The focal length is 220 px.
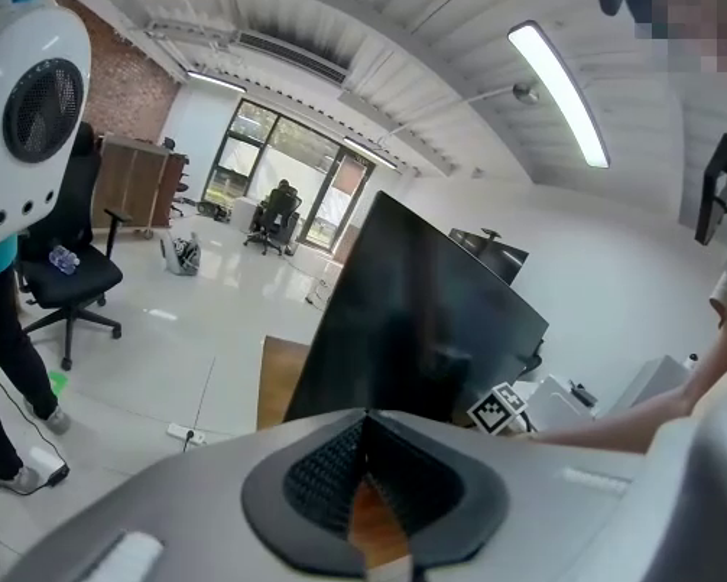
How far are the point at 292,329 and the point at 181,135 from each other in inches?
196.81

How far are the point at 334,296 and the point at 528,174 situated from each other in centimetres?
317.1

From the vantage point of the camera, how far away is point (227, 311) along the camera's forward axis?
1722 mm

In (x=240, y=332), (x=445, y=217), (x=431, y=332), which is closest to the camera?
(x=431, y=332)

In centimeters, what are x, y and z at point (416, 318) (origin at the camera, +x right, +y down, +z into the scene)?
(6.7, 3.4, 26.6)

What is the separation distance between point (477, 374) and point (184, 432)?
1226 millimetres

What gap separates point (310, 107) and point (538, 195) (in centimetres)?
455.3

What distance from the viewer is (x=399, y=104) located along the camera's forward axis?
8.536ft

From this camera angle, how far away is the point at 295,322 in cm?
211.4

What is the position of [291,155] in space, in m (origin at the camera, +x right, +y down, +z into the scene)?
(-1.629, -3.145, 4.469)

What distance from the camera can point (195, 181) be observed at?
12.734 feet

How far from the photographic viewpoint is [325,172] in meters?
4.85

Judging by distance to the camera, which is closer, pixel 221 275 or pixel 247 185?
pixel 221 275

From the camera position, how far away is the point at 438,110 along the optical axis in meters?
2.33

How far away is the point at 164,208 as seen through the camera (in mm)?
1907

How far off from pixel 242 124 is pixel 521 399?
238.37 inches

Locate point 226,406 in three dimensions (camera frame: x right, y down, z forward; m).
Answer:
(-0.756, 0.630, 0.981)

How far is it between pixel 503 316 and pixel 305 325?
200.3cm

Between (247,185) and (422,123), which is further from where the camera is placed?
(247,185)

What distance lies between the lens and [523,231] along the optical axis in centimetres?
230.8

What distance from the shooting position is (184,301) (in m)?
1.51

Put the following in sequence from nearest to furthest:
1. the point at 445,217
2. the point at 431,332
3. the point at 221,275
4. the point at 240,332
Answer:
the point at 431,332
the point at 240,332
the point at 221,275
the point at 445,217

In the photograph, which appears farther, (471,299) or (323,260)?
(323,260)
